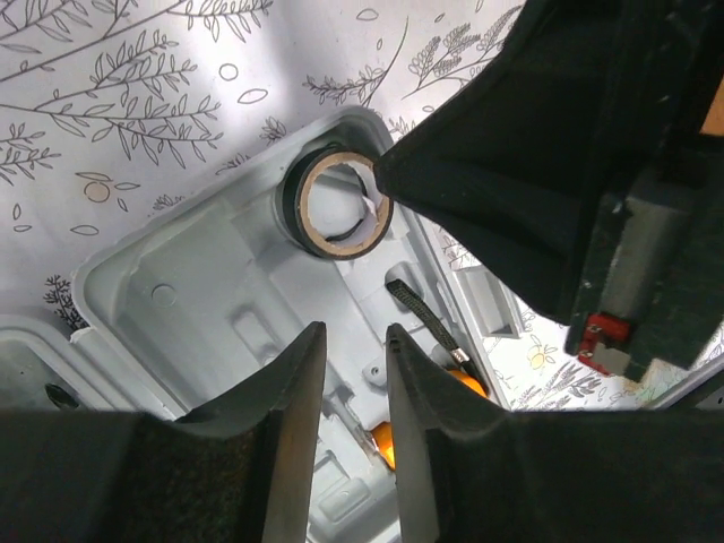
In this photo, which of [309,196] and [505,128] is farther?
[309,196]

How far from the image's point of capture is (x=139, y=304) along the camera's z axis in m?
0.16

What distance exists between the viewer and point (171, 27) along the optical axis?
0.15m

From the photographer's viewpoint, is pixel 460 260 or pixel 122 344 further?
pixel 460 260

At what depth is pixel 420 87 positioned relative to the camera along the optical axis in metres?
0.19

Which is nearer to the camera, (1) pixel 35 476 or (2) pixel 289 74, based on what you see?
(1) pixel 35 476

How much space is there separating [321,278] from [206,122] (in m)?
0.07

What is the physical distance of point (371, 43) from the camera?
17.4cm

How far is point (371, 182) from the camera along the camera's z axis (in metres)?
0.17

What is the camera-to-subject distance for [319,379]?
12.8 centimetres

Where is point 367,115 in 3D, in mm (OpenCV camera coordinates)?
(1, -58, 158)

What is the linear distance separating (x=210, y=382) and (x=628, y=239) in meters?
0.16

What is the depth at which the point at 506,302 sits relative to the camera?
0.619 ft

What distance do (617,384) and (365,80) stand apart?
0.877ft

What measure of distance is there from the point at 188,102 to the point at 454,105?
0.10 metres

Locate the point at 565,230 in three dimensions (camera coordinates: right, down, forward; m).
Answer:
(0.045, -0.011, 0.098)

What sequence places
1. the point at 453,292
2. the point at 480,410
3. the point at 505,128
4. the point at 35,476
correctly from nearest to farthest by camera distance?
the point at 35,476, the point at 480,410, the point at 505,128, the point at 453,292

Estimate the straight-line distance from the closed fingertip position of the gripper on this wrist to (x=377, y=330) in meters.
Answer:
0.05

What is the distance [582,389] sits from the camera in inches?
11.46

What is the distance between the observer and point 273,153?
149 mm

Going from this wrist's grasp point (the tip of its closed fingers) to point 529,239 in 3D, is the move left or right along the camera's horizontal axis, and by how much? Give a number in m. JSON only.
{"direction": "right", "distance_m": 0.048}

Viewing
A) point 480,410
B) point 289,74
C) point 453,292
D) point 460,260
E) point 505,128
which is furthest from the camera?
point 460,260

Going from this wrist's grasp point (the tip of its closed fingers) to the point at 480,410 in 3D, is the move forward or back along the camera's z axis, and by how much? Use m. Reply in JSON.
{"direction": "back", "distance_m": 0.071}

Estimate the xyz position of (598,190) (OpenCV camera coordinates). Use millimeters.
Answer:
(42, -16, 78)

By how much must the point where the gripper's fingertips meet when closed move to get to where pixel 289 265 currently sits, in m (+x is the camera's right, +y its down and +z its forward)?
(-0.026, -0.023, 0.023)

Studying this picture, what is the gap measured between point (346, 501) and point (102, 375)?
0.14m

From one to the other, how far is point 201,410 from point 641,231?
0.262ft
